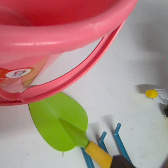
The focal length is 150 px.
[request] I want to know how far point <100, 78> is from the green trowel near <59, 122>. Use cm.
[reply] 12.0
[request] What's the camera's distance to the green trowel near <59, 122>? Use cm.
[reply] 23.4
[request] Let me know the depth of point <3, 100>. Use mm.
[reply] 129
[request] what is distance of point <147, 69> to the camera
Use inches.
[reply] 15.1
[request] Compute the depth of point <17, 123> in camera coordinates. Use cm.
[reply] 20.4
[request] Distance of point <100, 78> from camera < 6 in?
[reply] no
